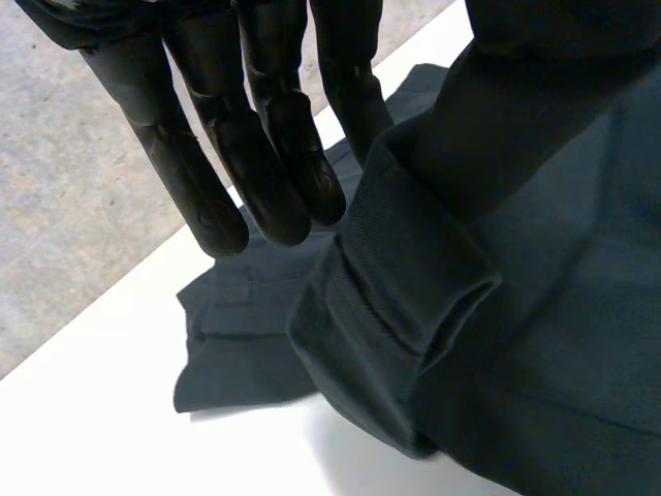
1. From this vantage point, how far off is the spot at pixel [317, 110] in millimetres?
791
